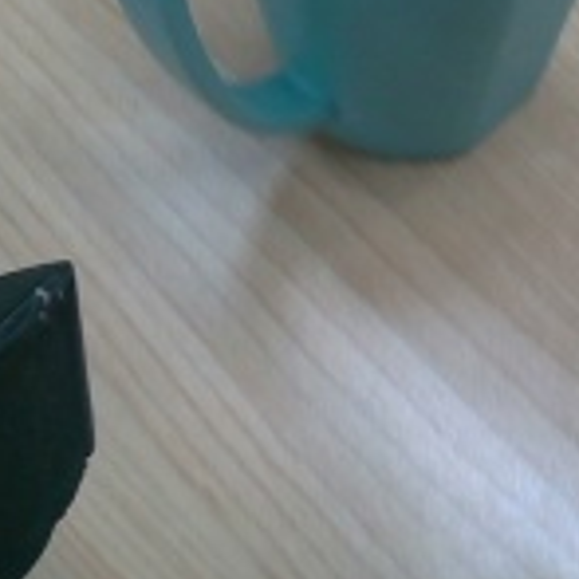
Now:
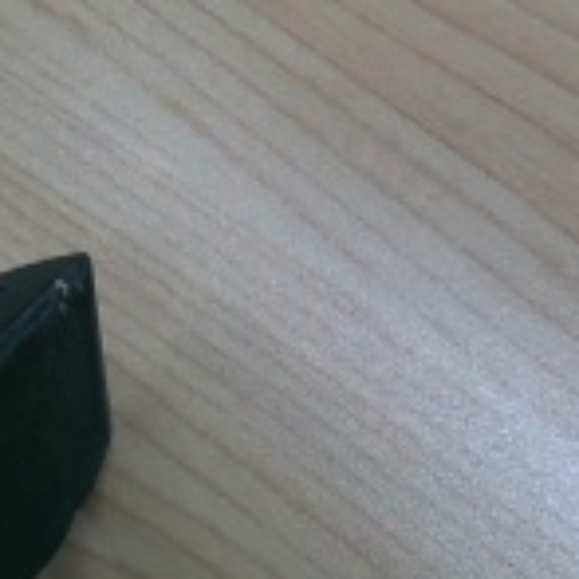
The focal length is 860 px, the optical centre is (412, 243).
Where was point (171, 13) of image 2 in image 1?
[278, 494]
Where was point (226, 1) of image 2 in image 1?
[318, 487]
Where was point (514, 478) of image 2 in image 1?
out of view
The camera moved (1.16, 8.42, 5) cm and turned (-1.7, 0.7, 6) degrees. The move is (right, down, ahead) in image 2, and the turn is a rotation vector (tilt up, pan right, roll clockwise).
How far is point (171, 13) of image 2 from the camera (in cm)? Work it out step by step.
Match in image 1: (278, 494)
Lens distortion: small
With the camera's turn undone = (278, 494) rotated by (1.7, -0.7, -6) degrees = (294, 480)
Shift in y = 480 - 13 = 467 px
Pixels from centre = 480 - 243 = 237 px
Depth = (focal length × move down - pixels from centre × move ahead) / shift = (860 × 8.42 - 237 × 5) / 467 = (7241.2 - 1185) / 467 = 6056.2 / 467 = 13.0 cm
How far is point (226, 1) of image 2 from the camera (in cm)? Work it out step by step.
Match in image 1: (318, 487)
Lens distortion: small
With the camera's turn undone = (318, 487) rotated by (1.7, -0.7, -6) degrees = (333, 469)
Shift in y = 469 - 1 = 468 px
Pixels from centre = 469 - 243 = 226 px
Depth = (focal length × move down - pixels from centre × move ahead) / shift = (860 × 8.42 - 226 × 5) / 468 = (7241.2 - 1130) / 468 = 6111.2 / 468 = 13.1 cm
